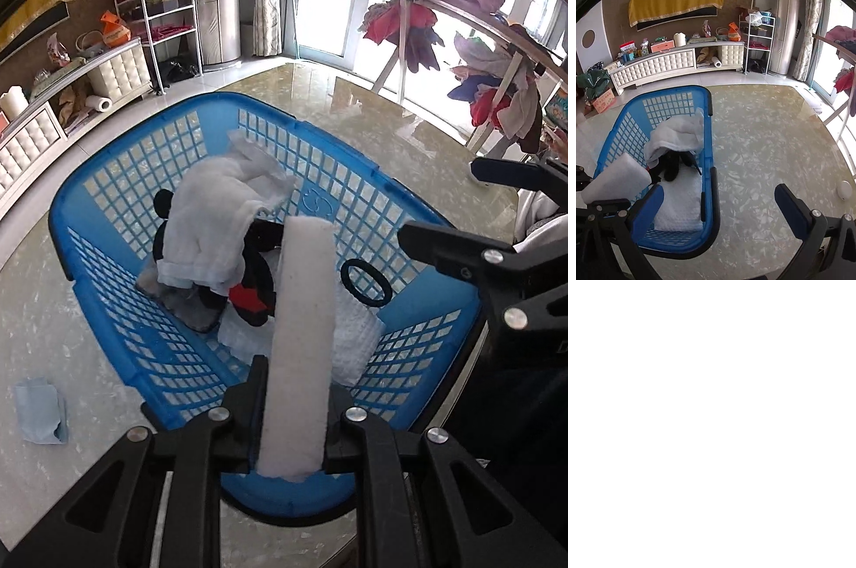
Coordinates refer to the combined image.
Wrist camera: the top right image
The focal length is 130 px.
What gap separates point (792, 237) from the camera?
0.580ft

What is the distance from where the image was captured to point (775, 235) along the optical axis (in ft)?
0.608

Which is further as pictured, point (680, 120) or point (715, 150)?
point (715, 150)

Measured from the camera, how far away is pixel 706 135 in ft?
0.563

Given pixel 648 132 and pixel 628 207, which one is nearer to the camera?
pixel 628 207

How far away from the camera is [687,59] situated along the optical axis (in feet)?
4.276

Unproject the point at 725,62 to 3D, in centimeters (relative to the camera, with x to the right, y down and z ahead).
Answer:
(11.0, -95.7, 141.1)

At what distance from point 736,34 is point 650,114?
145.4cm

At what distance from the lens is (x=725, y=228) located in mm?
205

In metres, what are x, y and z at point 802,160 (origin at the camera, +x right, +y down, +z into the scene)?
(0.225, 0.050, 0.287)

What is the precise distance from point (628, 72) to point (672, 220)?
1.730 meters

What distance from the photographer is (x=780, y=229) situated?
0.629 ft

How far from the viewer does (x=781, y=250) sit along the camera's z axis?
6.42 inches

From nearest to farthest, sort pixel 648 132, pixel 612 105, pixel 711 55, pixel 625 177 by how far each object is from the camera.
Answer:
pixel 625 177
pixel 648 132
pixel 612 105
pixel 711 55

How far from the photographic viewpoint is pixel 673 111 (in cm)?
27.8

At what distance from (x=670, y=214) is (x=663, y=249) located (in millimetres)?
99

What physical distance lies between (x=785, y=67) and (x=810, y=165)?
5.563 ft
